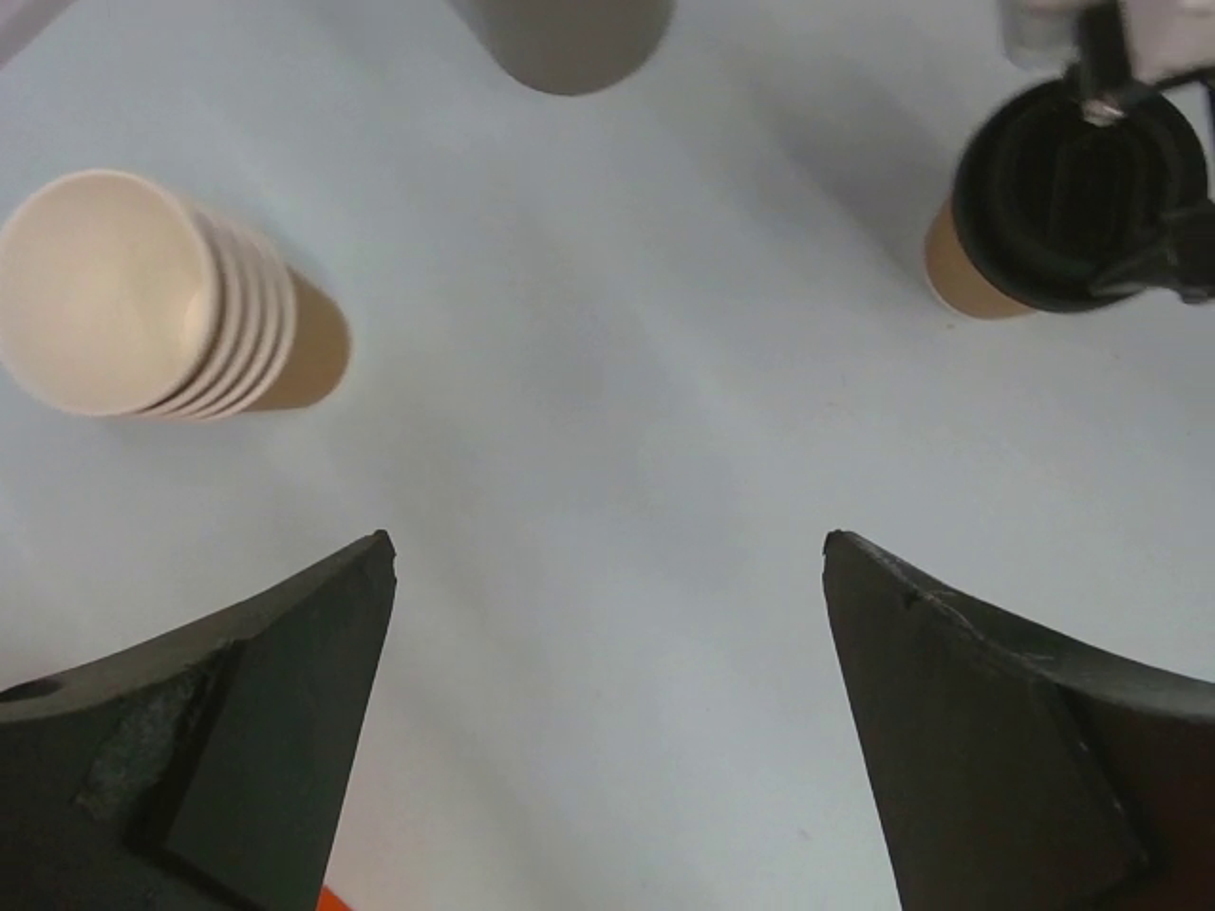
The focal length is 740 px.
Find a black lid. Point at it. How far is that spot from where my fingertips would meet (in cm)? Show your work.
Where the fingertips would meet: at (604, 549), depth ≈ 14.9 cm
Black lid: at (1056, 194), depth ≈ 26.6 cm
Forward = object depth - fingertip depth = 26.6 - 14.9 = 11.7 cm
Right of the fingertips ≈ 16.2 cm
Down from the fingertips ≈ -11.4 cm
Total distance = √(forward² + right² + down²) = √(11.7² + 16.2² + (-11.4)²) = 23.0 cm
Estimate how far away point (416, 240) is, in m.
0.393
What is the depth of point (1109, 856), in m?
0.066
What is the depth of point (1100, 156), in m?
0.265
